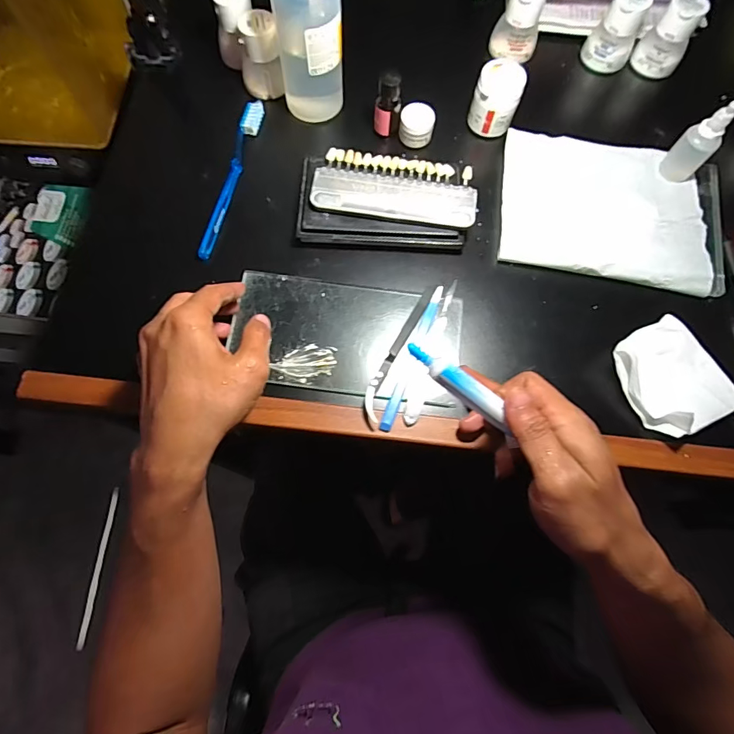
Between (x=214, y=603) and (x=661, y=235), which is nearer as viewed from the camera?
(x=214, y=603)

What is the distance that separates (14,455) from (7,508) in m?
0.134

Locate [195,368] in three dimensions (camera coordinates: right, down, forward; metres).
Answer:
(-0.110, 0.001, 0.271)

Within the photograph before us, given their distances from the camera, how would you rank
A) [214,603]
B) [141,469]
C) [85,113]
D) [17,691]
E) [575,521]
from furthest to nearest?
[17,691] > [85,113] > [214,603] > [141,469] > [575,521]

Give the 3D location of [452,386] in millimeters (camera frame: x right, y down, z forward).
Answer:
(53, 12, 268)

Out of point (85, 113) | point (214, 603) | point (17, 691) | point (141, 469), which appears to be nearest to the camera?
point (141, 469)

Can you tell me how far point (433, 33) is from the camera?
48.6 centimetres

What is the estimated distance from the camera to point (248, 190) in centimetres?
42.8

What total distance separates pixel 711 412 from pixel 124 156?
635mm

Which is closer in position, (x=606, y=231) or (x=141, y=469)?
(x=141, y=469)

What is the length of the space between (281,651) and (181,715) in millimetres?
239

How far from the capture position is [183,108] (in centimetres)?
51.5

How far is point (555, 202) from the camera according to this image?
42.3 cm

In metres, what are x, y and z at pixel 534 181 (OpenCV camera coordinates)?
(0.164, -0.183, 0.426)

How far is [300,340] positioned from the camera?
1.227ft

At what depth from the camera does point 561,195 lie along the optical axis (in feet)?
1.394

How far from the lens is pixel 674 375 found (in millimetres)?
371

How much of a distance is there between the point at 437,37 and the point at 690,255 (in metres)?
0.349

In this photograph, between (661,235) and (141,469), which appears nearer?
(141,469)

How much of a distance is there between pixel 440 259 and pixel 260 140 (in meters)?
0.230

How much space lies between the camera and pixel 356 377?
363 mm

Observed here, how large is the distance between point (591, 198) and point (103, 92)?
623mm

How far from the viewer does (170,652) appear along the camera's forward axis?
0.922ft
